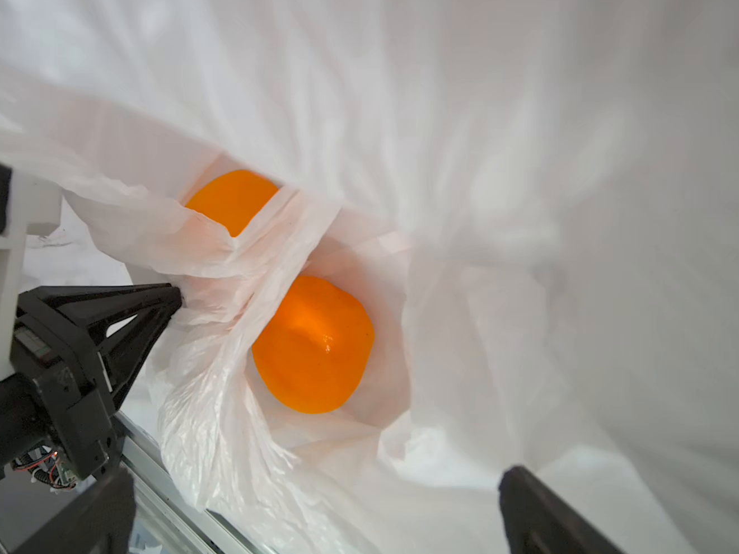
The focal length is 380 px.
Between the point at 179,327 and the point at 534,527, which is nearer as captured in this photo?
the point at 534,527

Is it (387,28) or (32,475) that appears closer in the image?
(387,28)

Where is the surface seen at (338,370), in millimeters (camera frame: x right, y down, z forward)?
(-21, 54, 234)

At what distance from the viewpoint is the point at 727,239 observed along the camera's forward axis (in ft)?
0.621

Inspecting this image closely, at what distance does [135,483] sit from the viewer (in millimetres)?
342

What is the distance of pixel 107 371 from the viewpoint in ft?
0.610

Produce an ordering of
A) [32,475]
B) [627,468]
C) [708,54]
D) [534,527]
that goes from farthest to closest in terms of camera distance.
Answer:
[32,475] → [627,468] → [708,54] → [534,527]

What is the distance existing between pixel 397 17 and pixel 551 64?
3.40 inches

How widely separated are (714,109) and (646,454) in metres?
0.150

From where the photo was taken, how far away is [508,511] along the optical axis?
99 millimetres

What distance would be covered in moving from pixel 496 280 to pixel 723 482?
0.414ft

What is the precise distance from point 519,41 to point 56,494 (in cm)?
60.2

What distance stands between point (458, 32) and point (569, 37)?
53mm

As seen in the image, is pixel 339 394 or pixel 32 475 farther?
pixel 32 475

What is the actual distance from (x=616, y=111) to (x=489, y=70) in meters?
0.061

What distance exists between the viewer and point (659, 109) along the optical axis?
7.54 inches

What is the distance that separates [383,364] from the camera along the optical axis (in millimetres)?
245

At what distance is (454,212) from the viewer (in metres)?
0.222

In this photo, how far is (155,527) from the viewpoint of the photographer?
336 millimetres

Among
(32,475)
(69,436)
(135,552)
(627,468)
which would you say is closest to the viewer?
(69,436)

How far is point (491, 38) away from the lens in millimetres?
208

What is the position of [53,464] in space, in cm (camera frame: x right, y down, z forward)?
(-36.3, 20.3, 38.1)

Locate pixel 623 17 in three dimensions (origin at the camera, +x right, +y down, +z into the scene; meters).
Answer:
(0.113, -0.111, 0.192)
